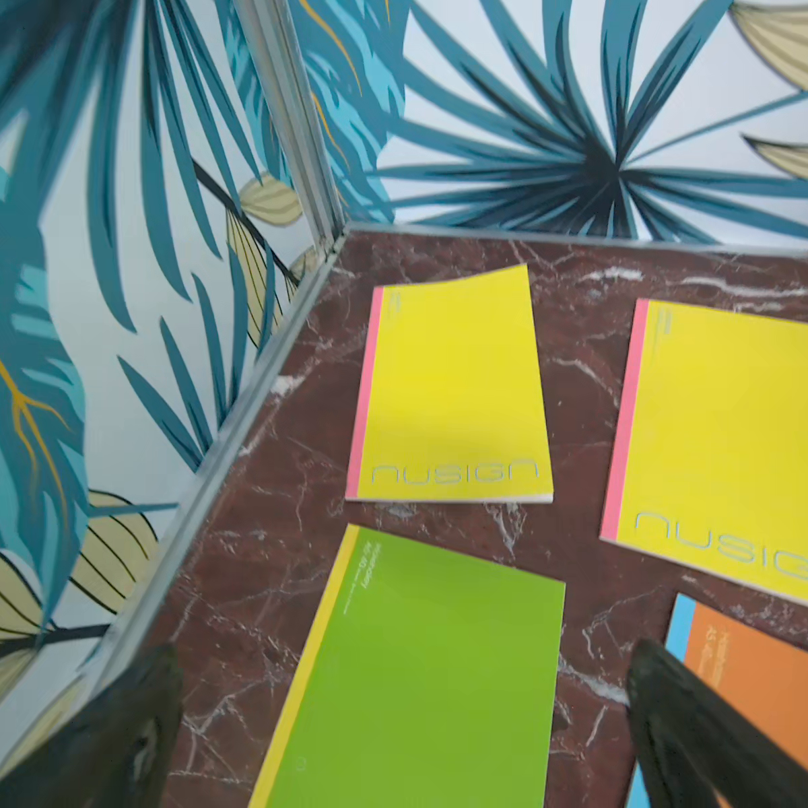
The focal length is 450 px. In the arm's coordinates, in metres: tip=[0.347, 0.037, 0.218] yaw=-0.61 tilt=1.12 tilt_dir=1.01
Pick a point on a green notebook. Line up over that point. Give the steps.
Green notebook: at (421, 685)
Where the gripper would land: (434, 724)
Gap right in the image ≈ -0.007 m
Gap up in the image ≈ 0.018 m
Image right, in the arm's axes = (cos(yaw), sin(yaw)) = (cos(-0.61), sin(-0.61)) = (0.820, -0.573)
Image up, in the arm's axes = (-sin(yaw), cos(yaw)) = (0.573, 0.820)
Move = gap right · image right + gap up · image up = -0.007 · (0.820, -0.573) + 0.018 · (0.573, 0.820) = (0.005, 0.019) m
Target = tip + move = (0.347, 0.037) + (0.005, 0.019) = (0.352, 0.056) m
Length of the move = √(0.005² + 0.019²) = 0.01965 m
Already lined up (within 0.02 m)? 0.01965 < 0.02, so yes
